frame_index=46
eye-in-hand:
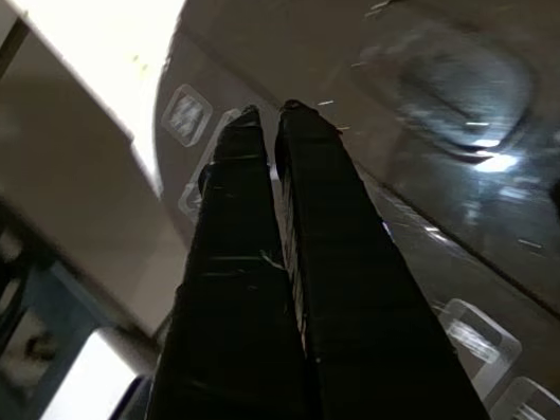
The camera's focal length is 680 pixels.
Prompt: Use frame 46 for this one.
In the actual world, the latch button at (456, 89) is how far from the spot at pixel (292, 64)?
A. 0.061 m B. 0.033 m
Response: A

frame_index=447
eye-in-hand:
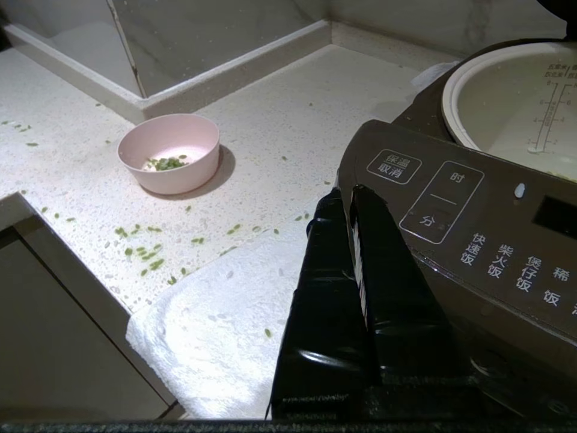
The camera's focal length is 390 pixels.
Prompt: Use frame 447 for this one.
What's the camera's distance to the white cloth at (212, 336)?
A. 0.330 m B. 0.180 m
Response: A

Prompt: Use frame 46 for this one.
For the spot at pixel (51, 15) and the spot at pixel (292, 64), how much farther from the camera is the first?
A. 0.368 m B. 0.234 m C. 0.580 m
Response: A

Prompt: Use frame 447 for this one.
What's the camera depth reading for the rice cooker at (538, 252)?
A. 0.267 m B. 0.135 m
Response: B

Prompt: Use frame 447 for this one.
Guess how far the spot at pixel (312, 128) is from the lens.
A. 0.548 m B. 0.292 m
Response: A

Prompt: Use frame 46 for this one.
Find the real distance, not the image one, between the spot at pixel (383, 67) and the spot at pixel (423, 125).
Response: 0.024 m

